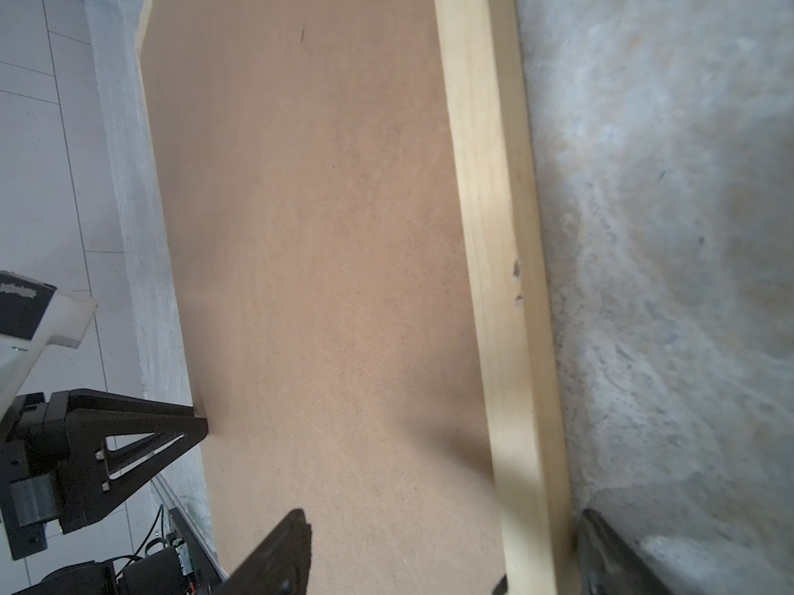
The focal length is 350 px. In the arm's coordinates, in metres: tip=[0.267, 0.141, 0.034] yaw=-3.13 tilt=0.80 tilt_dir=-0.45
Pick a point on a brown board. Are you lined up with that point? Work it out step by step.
Brown board: at (295, 95)
Where the gripper would land, going straight down: (484, 497)
Error right in the picture ≈ -0.097 m
Error up in the picture ≈ 0.137 m
Picture right, in the arm's axes = (cos(yaw), sin(yaw)) = (cos(-3.13), sin(-3.13)) = (-1.000, -0.012)
Picture up, in the arm's axes = (-sin(yaw), cos(yaw)) = (0.012, -1.000)
Move = error right · picture right + error up · picture up = -0.097 · (-1.000, -0.012) + 0.137 · (0.012, -1.000) = (0.099, -0.136) m
New position = tip + move = (0.267, 0.141) + (0.099, -0.136) = (0.366, 0.005) m
Distance to move = √(0.099² + (-0.136)²) = 0.168 m
Lined up (within 0.02 m)? 0.168 ≥ 0.02, so no
